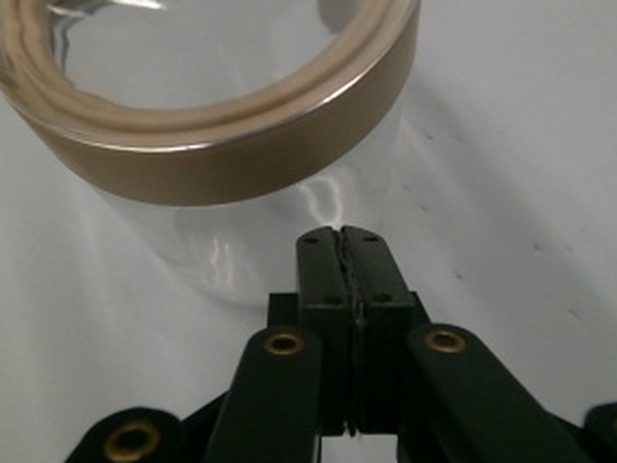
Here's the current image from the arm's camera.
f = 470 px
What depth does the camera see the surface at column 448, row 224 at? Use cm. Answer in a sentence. That's 16.0 cm.
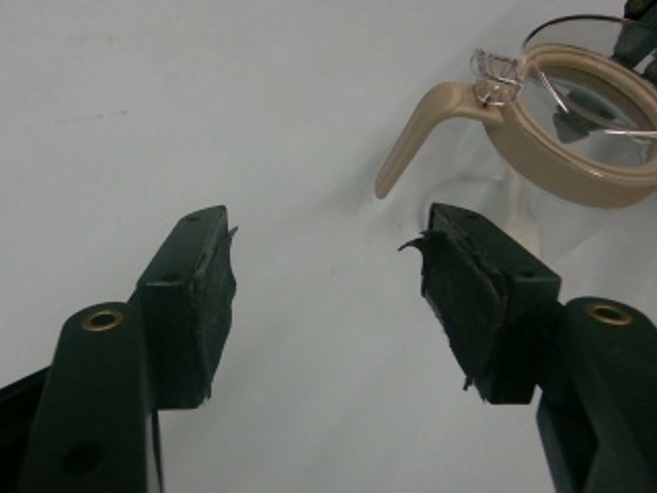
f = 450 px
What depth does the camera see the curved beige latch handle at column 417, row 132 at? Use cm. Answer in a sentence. That's 20.7 cm.
